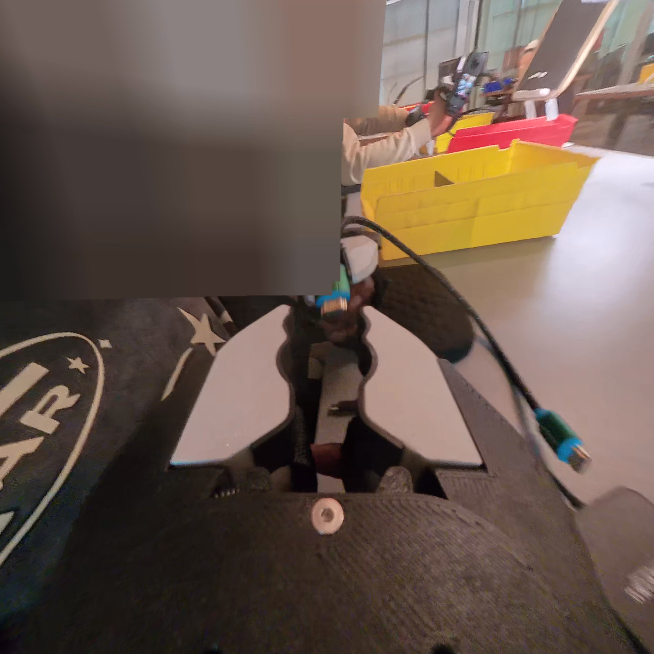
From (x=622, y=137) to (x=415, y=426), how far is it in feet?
11.777

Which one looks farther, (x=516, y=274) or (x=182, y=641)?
(x=516, y=274)

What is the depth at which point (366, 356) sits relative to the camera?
10.2cm

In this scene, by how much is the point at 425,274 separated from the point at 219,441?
34.7cm

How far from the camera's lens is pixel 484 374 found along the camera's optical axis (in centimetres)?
24.8

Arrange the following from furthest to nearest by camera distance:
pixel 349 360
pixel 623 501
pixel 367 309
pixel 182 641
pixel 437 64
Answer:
pixel 437 64 → pixel 349 360 → pixel 623 501 → pixel 367 309 → pixel 182 641

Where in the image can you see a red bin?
(513, 134)

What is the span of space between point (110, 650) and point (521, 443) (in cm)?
8.4

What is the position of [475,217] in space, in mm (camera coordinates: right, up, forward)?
(217, 160, 400)

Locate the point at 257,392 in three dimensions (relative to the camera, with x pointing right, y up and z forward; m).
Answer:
(-0.020, -0.019, 0.080)

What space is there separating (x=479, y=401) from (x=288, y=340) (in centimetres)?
6.4

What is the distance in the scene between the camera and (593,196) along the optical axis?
518 mm

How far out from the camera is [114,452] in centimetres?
16.2

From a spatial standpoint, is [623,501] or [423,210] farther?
[423,210]

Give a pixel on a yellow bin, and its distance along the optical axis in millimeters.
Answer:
(478, 198), 380 millimeters

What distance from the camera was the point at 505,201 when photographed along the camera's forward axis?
0.386 m

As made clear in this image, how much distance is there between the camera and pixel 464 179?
0.542m

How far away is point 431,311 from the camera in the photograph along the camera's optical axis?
0.300m

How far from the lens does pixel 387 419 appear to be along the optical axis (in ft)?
0.238

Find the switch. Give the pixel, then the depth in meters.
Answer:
(334, 392), 0.258 meters
